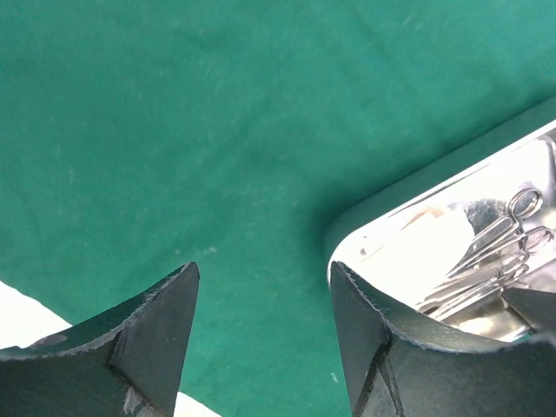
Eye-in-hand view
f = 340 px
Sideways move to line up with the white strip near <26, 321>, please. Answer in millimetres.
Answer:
182 millimetres left to line up with the white strip near <26, 321>.
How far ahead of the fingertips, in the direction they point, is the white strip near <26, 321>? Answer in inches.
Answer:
Still 1.0 inches.
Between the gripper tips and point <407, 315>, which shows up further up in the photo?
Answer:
In the photo, the gripper tips appear further up.
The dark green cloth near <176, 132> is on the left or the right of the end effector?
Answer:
It's left for the dark green cloth near <176, 132>.
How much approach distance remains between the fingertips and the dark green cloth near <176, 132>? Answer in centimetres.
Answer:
Approx. 10.7 centimetres.
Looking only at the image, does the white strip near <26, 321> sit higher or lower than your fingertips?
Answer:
The white strip near <26, 321> is lower in the image.
